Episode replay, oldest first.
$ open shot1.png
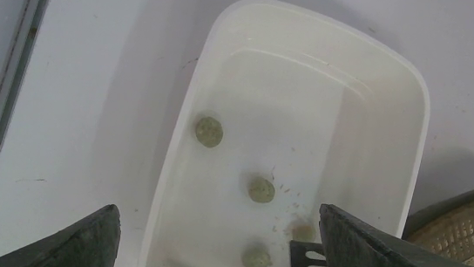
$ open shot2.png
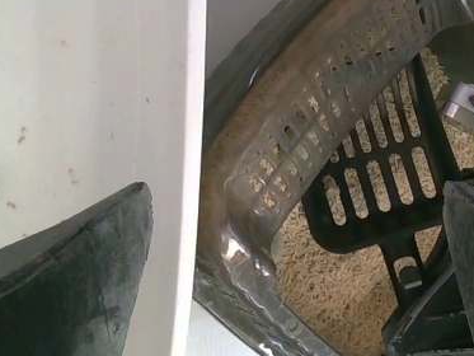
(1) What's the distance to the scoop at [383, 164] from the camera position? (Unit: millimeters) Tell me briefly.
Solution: Maybe 310 mm.
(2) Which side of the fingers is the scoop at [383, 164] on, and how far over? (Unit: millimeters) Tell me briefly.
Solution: Close to 52 mm to the right.
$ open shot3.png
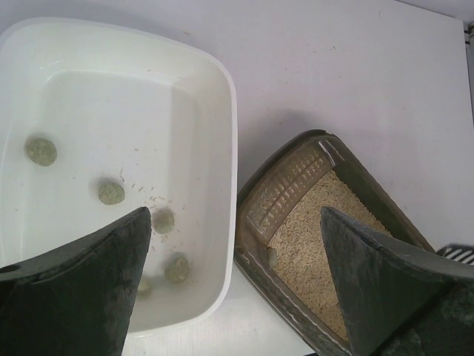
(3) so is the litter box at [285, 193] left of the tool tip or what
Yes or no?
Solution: no
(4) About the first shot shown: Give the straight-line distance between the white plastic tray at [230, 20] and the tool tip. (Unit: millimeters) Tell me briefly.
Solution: It measures 269 mm.
